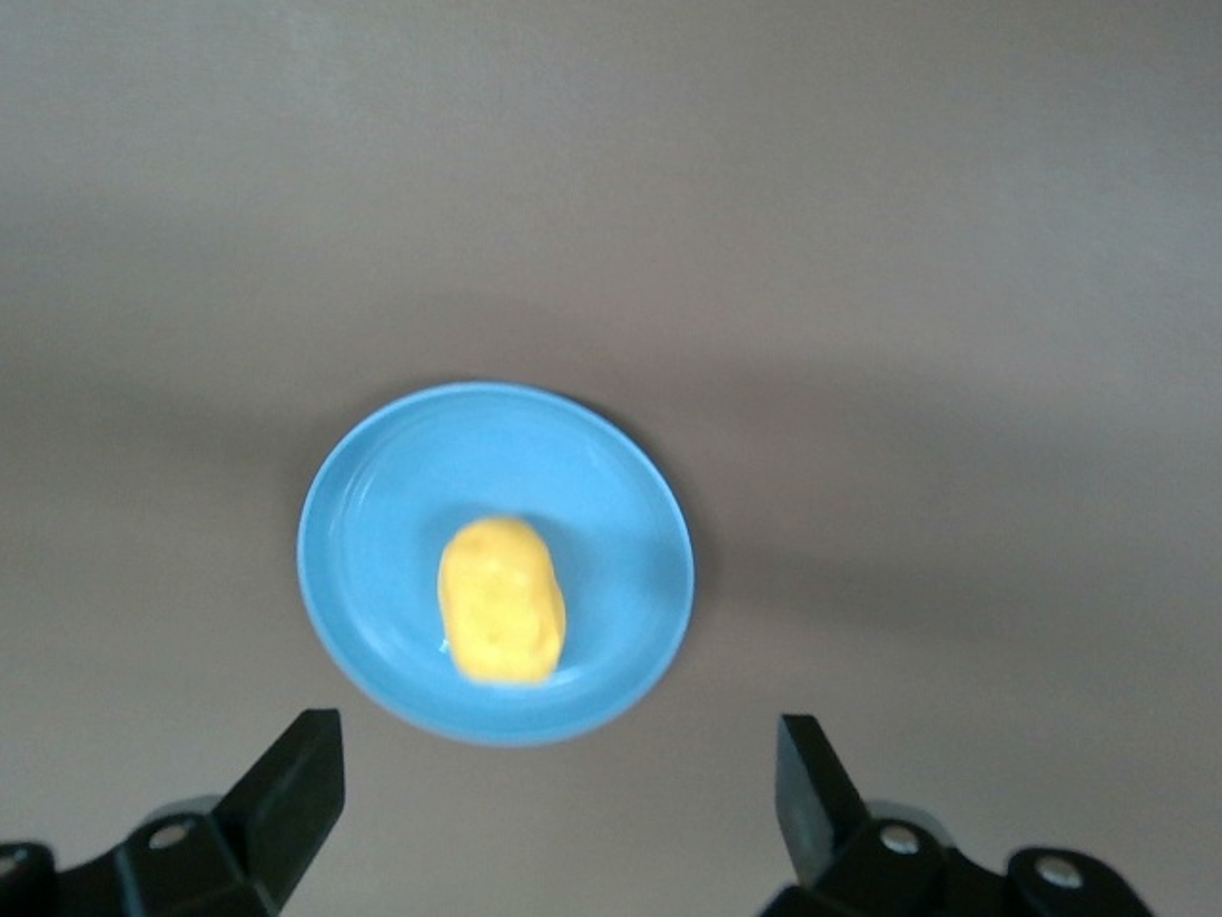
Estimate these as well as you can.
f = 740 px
Q: If you measured both the smooth yellow potato and the blue plate located at (447,457), which would turn out narrower?
A: The smooth yellow potato.
Q: How do I get the blue plate located at (447,457) to the location of the smooth yellow potato located at (499,591)? Answer in camera directions: left/right, up/down, forward/back. (in m)
A: 0.030 metres to the right, 0.061 metres down, 0.027 metres back.
